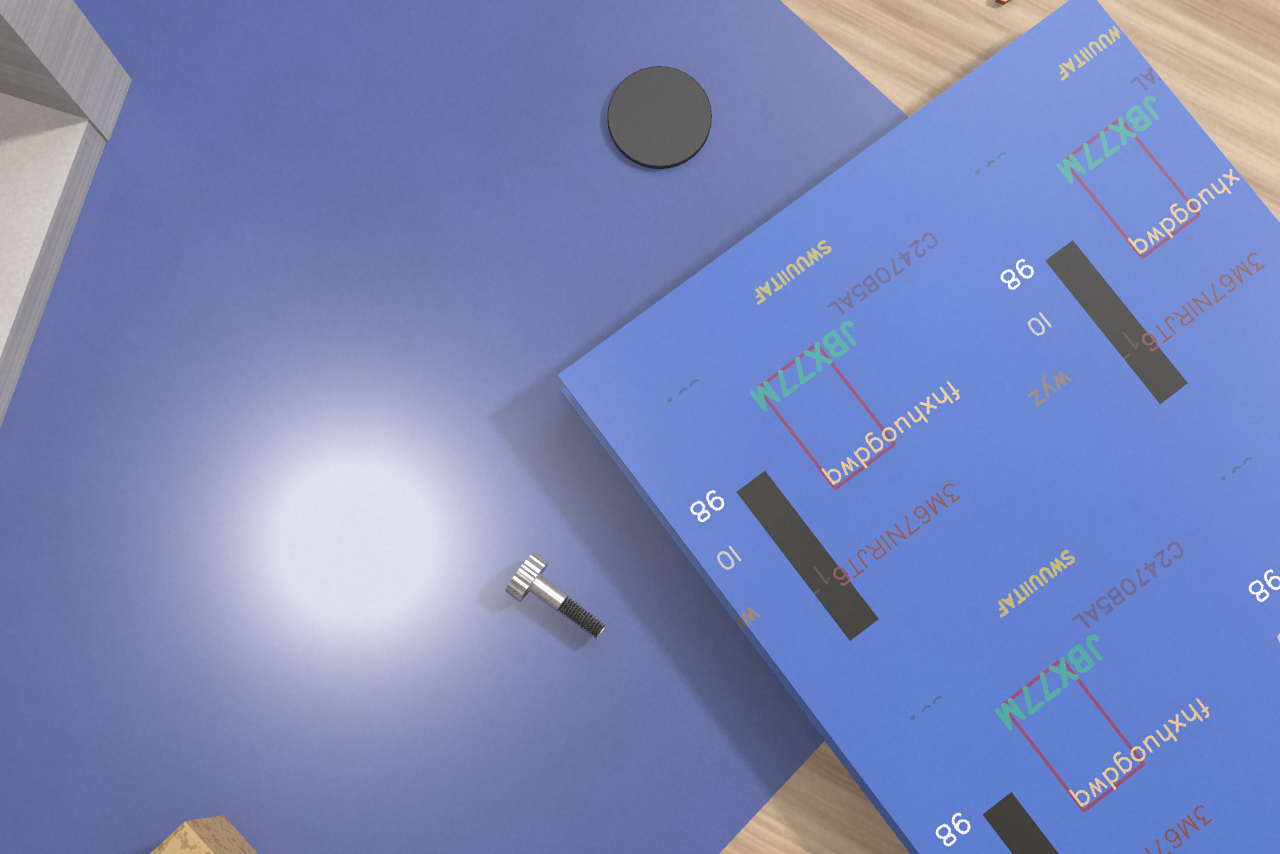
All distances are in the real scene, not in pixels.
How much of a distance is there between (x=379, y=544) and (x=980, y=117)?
0.474ft

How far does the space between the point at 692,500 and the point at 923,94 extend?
0.330 ft

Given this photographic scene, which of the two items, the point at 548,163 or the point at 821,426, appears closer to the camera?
the point at 821,426

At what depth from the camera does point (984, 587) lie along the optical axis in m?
0.38

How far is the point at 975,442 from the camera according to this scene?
1.252ft

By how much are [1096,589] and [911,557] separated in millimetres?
35

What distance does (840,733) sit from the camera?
373mm

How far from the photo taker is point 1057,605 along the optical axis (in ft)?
1.24

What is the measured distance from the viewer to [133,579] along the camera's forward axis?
39.4cm

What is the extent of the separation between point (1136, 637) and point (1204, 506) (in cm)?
2.8

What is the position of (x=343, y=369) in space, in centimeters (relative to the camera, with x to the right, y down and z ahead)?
(-5.9, -1.1, 40.1)

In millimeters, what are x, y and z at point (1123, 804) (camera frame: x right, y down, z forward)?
(89, 70, 371)

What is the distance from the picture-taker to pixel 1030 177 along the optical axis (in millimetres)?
390

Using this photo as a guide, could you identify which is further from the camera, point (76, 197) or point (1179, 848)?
point (76, 197)

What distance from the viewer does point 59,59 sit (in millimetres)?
369

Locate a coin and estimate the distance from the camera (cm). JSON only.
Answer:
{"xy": [659, 117], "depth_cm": 40.8}

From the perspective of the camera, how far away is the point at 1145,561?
0.38 meters
